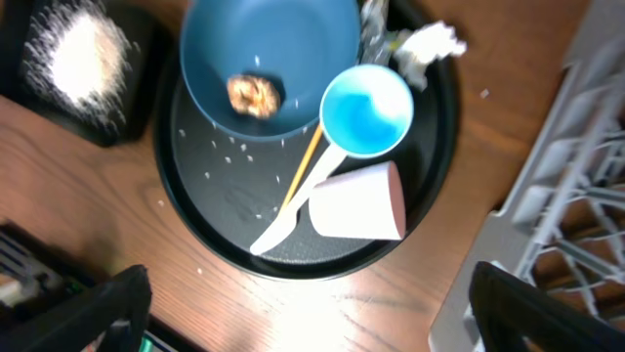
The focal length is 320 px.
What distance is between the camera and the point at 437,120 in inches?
13.03

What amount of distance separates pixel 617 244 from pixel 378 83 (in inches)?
10.18

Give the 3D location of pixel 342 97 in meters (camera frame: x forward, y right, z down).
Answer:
(0.296, 0.031, -0.072)

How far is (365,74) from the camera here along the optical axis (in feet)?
0.90

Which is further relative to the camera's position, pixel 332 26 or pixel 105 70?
pixel 105 70

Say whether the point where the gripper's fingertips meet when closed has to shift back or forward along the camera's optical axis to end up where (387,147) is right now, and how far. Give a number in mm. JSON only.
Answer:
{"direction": "forward", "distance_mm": 175}

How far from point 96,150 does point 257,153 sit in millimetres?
263

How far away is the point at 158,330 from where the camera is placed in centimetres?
44.5

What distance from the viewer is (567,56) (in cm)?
29.6

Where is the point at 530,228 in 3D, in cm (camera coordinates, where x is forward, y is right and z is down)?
(25.1, 17.7, 4.3)

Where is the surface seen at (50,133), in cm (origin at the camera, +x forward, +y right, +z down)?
(48.9, -40.4, -6.4)

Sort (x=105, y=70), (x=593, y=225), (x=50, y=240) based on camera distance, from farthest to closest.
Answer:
(x=50, y=240)
(x=105, y=70)
(x=593, y=225)

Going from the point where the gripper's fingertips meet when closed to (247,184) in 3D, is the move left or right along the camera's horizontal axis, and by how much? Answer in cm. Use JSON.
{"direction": "left", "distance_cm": 7.7}

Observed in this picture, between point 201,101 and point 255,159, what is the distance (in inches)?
3.61

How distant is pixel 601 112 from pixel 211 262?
421mm

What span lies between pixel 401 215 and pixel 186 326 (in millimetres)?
338

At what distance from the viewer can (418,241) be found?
34.7cm

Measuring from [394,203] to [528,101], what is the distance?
0.17 m

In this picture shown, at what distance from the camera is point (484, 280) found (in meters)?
0.08

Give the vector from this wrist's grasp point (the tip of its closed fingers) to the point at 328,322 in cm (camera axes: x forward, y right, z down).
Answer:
(28.7, 2.3, 14.3)

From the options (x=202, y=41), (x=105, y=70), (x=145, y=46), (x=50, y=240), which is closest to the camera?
(x=202, y=41)

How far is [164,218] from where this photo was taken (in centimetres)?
43.9

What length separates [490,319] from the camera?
0.08m

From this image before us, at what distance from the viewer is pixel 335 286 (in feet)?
1.24

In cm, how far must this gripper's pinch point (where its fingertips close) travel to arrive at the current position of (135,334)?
4.8

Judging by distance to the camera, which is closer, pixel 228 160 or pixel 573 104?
pixel 573 104

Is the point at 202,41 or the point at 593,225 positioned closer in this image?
the point at 593,225
